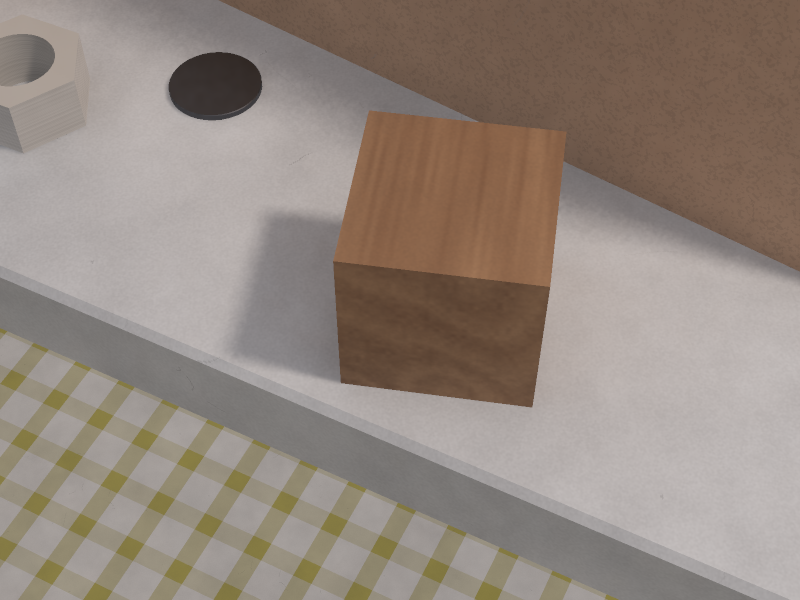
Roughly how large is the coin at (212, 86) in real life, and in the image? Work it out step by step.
Real size ≈ 2.6 cm
Opposite edges: (169, 86), (261, 86)
Apparent size = 261 − 169 = 92 px
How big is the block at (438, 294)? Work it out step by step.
Real size ≈ 6.3 cm
Opposite edges: (428, 393), (458, 120)
Apparent size = √((458 − 428)² + (393 − 120)²) = 275 px
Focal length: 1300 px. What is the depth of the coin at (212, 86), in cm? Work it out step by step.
Depth = focal length × real size ÷ apparent size = 1300 × 2.6 ÷ 92 = 36.7 cm
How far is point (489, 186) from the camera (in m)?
0.28
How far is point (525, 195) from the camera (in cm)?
28.0
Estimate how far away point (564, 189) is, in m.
0.34
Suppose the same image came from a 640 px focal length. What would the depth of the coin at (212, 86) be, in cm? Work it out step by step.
Depth = focal length × real size ÷ apparent size = 640 × 2.6 ÷ 92 = 18.1 cm
